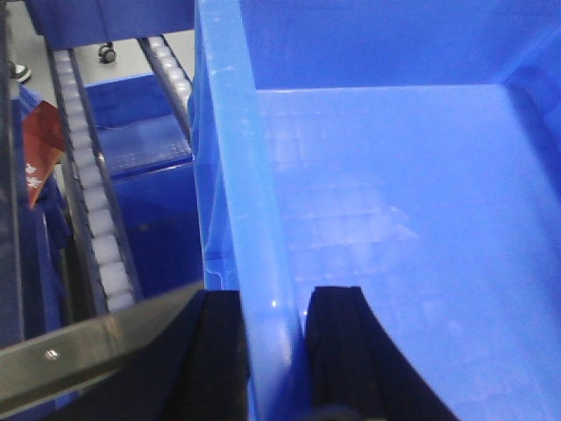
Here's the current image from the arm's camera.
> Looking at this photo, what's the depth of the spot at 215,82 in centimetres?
13.7
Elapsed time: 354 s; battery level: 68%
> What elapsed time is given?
The elapsed time is 354 s.
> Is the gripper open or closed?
The gripper is closed on the rim of a container.
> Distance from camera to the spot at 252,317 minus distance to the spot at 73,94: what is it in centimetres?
-53.8
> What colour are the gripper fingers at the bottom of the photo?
Black
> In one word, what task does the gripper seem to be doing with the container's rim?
Grasping
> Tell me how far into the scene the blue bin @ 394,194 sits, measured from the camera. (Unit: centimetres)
32.3
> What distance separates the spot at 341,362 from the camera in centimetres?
8.3
